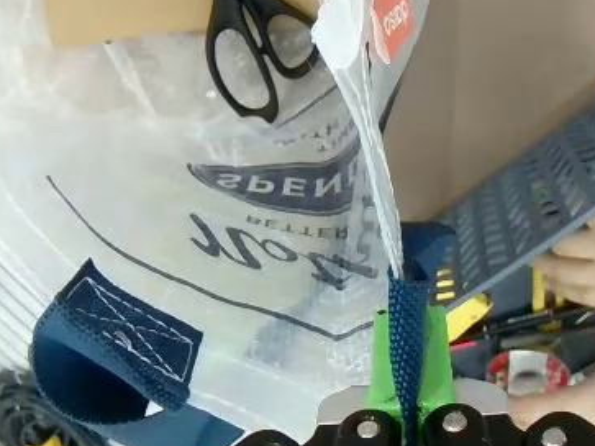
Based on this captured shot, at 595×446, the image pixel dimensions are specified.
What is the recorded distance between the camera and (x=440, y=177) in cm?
40.4

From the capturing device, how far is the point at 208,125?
1.324 ft

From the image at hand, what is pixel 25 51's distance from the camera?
0.40 meters

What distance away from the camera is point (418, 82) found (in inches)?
14.71

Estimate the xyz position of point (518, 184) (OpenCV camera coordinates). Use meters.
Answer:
(0.134, -0.023, 0.346)

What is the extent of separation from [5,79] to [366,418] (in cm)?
41.7

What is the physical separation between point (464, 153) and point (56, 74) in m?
0.30

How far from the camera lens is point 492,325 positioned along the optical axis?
16.81 inches

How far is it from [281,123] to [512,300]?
0.698 feet

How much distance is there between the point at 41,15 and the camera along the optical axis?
1.264ft

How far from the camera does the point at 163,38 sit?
1.258ft

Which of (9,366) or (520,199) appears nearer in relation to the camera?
(520,199)

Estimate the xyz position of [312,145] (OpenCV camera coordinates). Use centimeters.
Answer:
(0.9, -5.1, 38.6)

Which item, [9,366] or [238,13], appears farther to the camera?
[9,366]

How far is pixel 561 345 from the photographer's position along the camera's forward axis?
0.41 m

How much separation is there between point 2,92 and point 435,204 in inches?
13.44

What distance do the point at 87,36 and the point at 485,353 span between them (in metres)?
0.37

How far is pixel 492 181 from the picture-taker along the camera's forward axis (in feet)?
1.26

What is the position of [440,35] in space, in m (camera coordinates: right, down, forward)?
(0.089, -0.119, 0.357)

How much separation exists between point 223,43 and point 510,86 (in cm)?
18.8
